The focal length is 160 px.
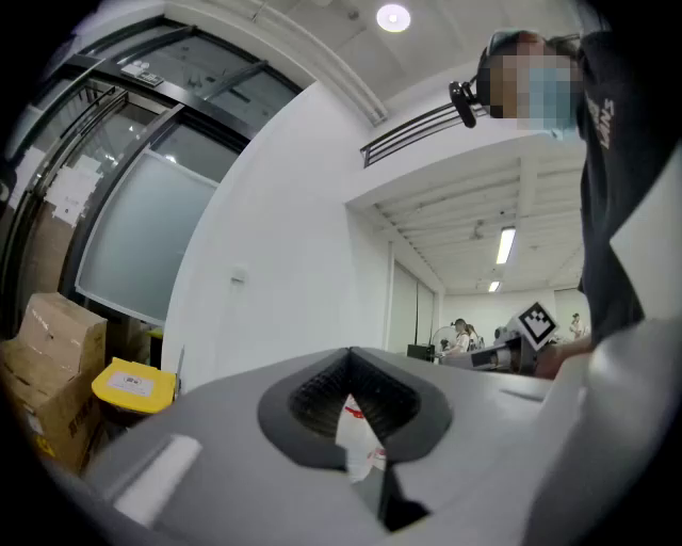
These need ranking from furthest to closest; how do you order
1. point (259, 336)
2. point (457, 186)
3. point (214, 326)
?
point (457, 186)
point (259, 336)
point (214, 326)

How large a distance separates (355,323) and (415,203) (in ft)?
5.57

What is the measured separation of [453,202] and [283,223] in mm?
1952

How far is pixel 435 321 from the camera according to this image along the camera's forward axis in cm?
472.5

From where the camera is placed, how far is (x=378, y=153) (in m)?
1.94

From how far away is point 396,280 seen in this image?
290.4 centimetres

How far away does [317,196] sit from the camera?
1504 mm

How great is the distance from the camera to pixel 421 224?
2280 millimetres

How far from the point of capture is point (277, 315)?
44.00 inches

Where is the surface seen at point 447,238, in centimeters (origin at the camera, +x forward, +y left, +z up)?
(242.7, -175.9, 55.3)

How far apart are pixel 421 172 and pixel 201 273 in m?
1.90

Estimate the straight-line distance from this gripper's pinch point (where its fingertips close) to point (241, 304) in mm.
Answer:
1089

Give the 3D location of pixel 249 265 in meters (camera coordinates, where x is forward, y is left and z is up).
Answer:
(1.012, 0.641, 0.040)

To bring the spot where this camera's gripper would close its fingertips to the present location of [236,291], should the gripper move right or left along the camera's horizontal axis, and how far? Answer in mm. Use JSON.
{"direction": "left", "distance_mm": 705}

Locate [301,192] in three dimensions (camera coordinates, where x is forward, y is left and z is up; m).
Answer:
(1.368, 0.388, 0.722)

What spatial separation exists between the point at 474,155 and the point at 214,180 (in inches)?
89.11

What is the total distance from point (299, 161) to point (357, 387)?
178.2 cm

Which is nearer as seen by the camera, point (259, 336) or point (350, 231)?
point (259, 336)

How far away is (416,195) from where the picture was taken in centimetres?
179.7

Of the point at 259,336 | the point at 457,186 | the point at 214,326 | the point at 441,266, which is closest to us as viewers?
the point at 214,326

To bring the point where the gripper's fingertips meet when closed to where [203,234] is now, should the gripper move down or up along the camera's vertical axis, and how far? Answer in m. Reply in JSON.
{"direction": "up", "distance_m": 0.281}

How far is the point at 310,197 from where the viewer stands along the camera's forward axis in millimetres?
1444

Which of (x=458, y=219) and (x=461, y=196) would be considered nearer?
(x=461, y=196)

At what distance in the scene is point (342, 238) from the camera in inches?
67.49

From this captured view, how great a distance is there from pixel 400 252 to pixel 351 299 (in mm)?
1618

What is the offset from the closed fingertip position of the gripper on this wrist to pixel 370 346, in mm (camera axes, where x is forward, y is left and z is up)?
(1811, -336, -905)

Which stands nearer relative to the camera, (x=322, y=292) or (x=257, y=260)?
(x=257, y=260)
